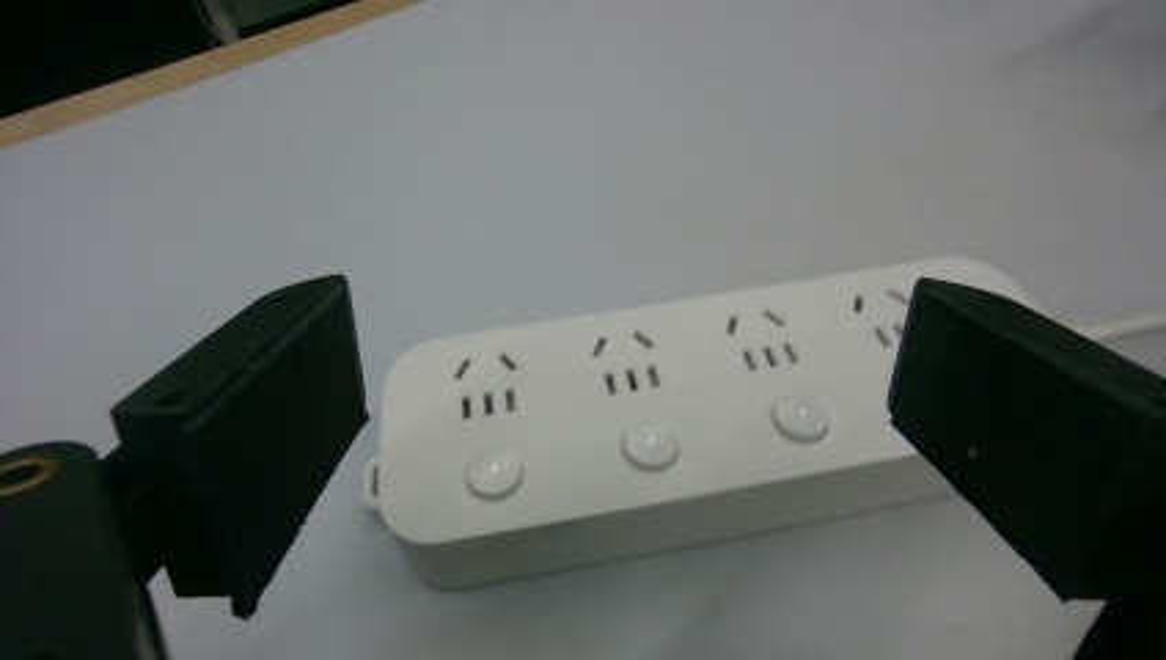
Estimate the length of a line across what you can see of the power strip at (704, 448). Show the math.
Actual size: about 7.2 cm
Opposite edges: (681, 303), (719, 537)
Size in pixels = sqrt((719 - 681)^2 + (537 - 303)^2) = 237 px
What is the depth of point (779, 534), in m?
0.174
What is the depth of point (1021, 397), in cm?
7.1
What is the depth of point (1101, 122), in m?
0.304
